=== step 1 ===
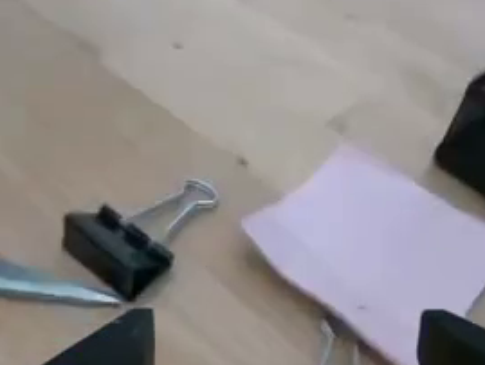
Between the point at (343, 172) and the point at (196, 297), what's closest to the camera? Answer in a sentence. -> The point at (196, 297) is in front.
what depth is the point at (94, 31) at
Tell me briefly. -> Around 11 in.
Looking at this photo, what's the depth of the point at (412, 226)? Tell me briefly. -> Roughly 9 in.
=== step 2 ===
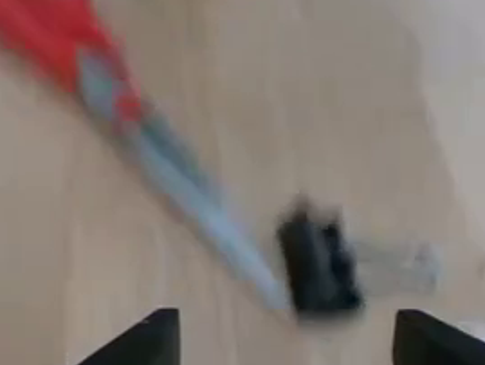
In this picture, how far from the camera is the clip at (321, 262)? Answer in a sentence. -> It's 7 in away.
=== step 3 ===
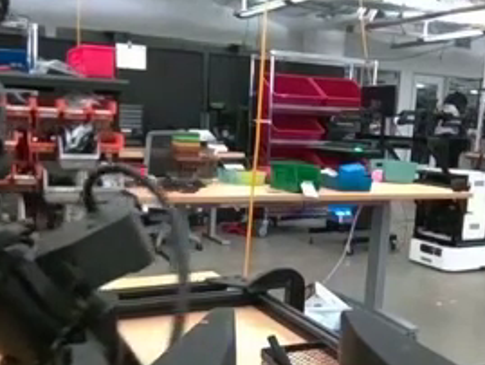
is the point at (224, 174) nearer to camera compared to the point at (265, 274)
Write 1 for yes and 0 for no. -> 0
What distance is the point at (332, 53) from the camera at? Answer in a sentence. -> I'd estimate 225 in.
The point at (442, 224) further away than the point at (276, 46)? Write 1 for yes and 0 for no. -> 0
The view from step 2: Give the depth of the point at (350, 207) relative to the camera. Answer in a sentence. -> The point at (350, 207) sits about 8 in away.
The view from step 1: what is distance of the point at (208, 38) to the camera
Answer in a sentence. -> Its depth is about 12 in.
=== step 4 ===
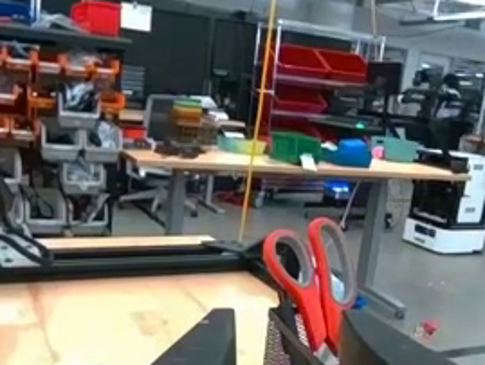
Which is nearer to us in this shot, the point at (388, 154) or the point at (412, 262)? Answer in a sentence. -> The point at (388, 154) is closer.
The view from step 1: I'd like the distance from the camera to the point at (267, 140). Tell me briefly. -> Roughly 10 in from the viewpoint.
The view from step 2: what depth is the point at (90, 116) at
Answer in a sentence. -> The point at (90, 116) sits about 7 in away.
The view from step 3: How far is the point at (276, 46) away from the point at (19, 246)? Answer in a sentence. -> They're about 218 in apart.
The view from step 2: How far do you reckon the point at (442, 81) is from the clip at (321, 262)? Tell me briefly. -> ~5 in
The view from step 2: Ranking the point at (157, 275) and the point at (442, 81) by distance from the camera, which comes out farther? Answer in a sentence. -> I'd go with the point at (442, 81).
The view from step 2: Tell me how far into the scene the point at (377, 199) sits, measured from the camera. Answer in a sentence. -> That's 8 in.
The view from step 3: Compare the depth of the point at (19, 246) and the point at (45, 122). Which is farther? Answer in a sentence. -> The point at (45, 122), it's more distant.
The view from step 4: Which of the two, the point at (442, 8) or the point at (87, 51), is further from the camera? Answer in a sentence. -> The point at (442, 8) is deeper.
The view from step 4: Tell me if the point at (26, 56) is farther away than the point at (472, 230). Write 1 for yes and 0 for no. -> 0
